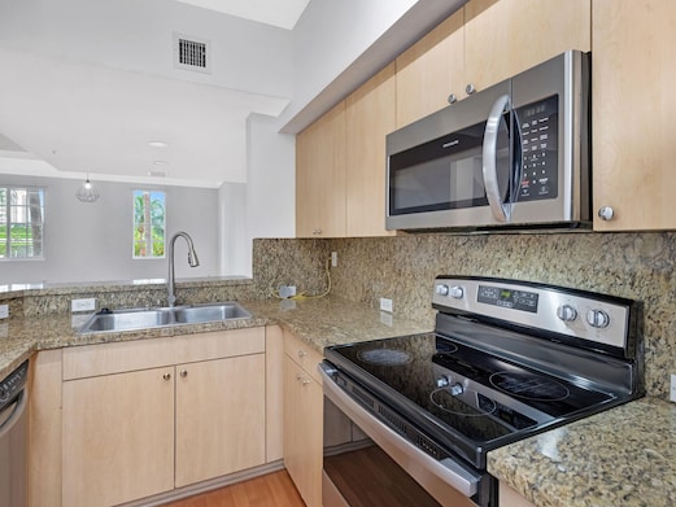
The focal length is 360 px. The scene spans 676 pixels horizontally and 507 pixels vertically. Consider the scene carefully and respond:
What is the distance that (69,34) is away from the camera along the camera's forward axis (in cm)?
173

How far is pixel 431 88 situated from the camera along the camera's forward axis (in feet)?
4.17

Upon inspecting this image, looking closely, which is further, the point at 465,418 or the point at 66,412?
the point at 66,412

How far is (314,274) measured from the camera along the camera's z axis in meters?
2.79

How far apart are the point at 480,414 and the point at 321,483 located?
93 cm

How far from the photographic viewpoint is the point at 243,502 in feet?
6.01

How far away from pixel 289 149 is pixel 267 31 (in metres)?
0.75

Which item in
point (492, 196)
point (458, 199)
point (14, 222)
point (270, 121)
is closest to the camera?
point (492, 196)

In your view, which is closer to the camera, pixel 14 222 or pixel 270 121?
pixel 270 121

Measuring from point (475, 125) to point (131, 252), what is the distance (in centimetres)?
761

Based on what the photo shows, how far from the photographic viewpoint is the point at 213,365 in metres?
1.87

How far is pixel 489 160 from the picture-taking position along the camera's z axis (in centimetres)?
92

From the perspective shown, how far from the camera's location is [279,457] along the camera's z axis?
2051mm

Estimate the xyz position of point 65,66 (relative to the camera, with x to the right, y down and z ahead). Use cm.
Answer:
(-140, -96, 182)

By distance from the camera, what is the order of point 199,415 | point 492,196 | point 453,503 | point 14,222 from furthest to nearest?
point 14,222, point 199,415, point 492,196, point 453,503

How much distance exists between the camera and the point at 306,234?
2.39m

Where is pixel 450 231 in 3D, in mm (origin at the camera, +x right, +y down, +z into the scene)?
(418, -83, 1356)

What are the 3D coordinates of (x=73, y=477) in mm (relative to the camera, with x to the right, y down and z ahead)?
(-1168, 989, 1615)

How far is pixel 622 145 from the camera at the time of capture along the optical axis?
30.1 inches

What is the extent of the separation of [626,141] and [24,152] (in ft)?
18.1

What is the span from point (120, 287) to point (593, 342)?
2345 millimetres

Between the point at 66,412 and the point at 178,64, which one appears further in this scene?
the point at 178,64

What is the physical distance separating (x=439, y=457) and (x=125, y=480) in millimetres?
1626
